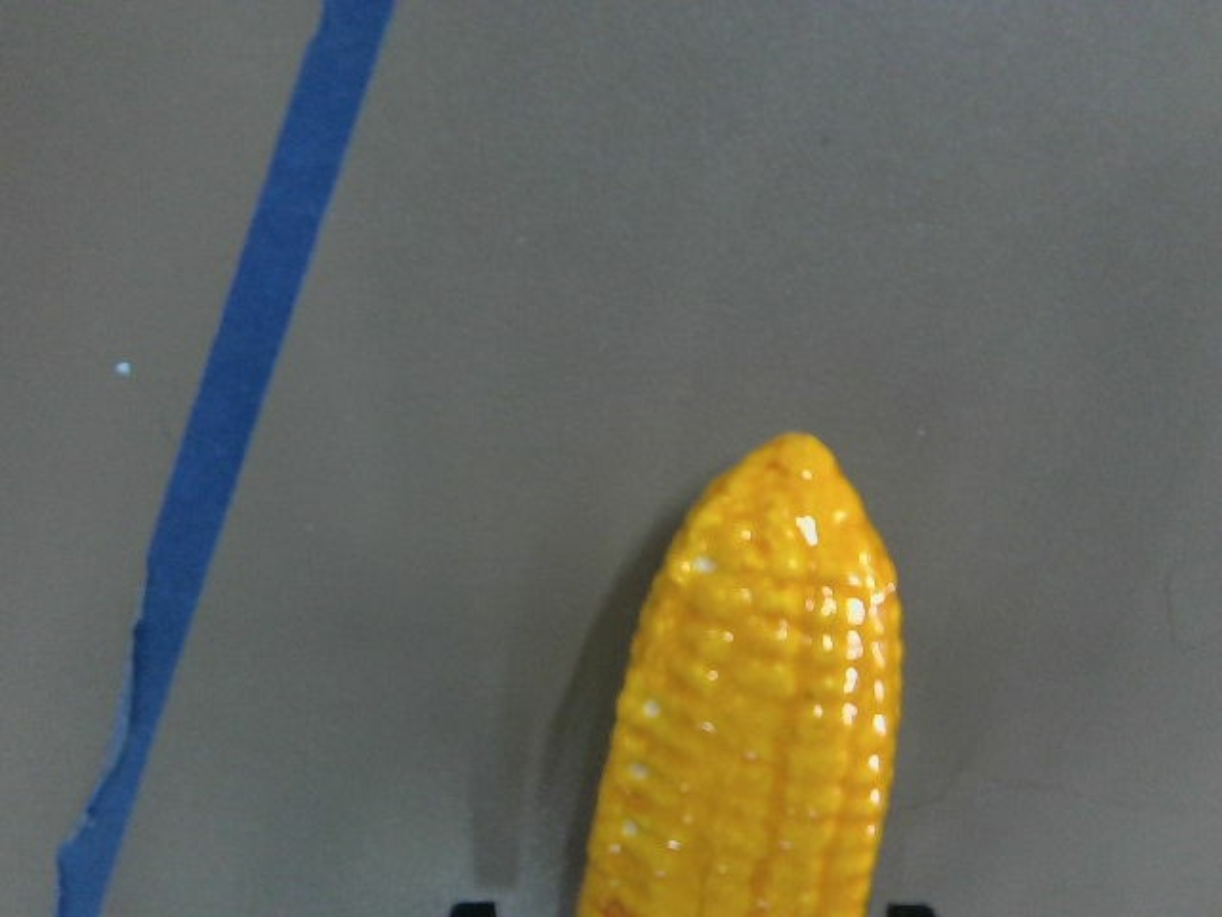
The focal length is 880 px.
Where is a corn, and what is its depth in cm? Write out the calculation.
Location: (762, 688)
Endpoints: (629, 663), (900, 717)
Span in the image = sqrt((900 - 629)^2 + (717 - 663)^2) = 276 px
Actual span ≈ 3.9 cm
Distance from the camera = focal length * actual span / span in the image = 880 * 3.9 / 276 = 12.4 cm
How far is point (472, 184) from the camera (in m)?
0.133
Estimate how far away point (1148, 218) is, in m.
0.135
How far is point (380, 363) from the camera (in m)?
0.139
